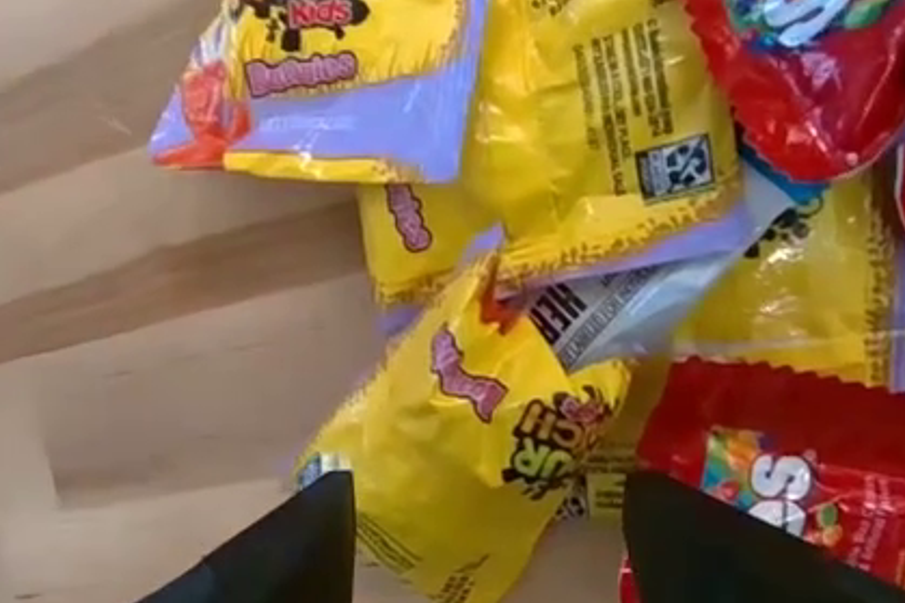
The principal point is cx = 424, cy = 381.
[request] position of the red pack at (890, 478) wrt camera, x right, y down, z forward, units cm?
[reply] 8.5, 1.8, 13.0
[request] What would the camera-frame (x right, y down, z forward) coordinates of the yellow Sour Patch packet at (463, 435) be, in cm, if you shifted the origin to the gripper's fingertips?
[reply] -0.6, -0.9, 1.4
